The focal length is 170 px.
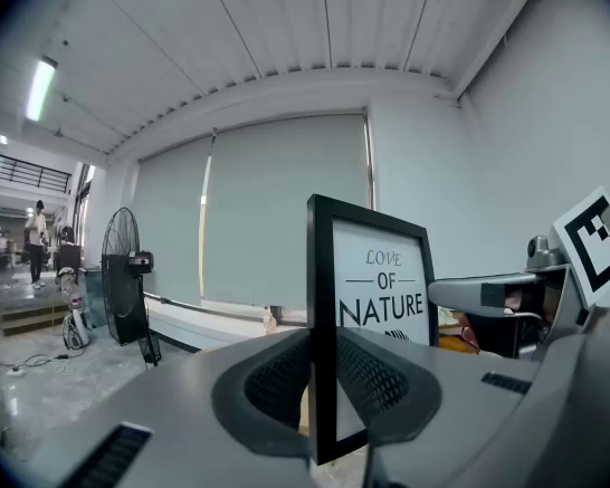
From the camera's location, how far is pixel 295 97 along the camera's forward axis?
1687mm

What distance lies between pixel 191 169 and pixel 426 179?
9.803 feet

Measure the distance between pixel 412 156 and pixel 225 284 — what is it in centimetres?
253.1

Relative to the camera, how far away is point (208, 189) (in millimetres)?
2082

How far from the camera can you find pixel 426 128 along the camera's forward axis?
4.410ft

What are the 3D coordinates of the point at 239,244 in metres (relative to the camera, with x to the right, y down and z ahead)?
(-0.768, -0.001, 1.950)

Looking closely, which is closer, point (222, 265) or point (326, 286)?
point (326, 286)

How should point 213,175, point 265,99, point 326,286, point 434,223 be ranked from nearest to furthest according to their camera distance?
point 326,286 → point 434,223 → point 265,99 → point 213,175

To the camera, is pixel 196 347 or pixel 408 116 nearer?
pixel 408 116

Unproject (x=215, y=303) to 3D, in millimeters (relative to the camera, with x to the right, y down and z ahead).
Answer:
(-1231, 793, 2126)

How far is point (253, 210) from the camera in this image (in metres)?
1.926

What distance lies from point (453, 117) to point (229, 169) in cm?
283.0

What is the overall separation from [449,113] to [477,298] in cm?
252.1

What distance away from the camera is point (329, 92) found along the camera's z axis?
1.589m

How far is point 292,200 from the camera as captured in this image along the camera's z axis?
1832 millimetres

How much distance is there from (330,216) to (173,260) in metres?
2.878

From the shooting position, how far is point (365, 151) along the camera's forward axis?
5.507 feet

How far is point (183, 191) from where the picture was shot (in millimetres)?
2184

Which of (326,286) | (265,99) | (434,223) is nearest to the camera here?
(326,286)

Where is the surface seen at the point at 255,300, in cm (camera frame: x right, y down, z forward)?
(-58.4, 65.7, 189.5)

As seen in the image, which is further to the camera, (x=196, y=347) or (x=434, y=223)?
(x=196, y=347)

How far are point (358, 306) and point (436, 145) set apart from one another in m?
2.088

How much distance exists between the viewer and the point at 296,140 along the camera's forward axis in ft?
6.067
